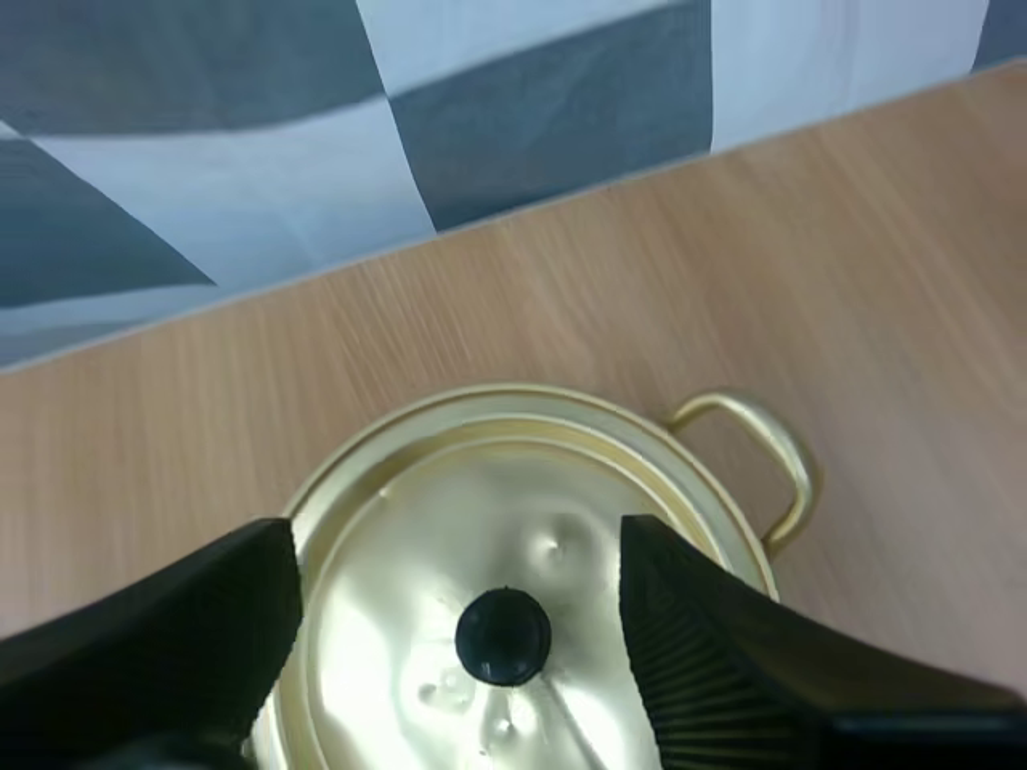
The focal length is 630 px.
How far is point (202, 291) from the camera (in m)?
0.419
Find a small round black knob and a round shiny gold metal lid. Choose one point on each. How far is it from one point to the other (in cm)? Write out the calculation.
Small round black knob: at (504, 634), depth: about 16.8 cm
Round shiny gold metal lid: at (478, 490), depth: about 21.5 cm
Gap in the image plane: about 3.3 cm
Depth gap = 21.5 - 16.8 = 4.7 cm
Distance = sqrt(gap in the image plane^2 + depth gap^2) = sqrt(3.3^2 + 4.7^2) = 5.7 cm
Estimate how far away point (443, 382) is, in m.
0.300
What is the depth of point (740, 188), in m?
0.328
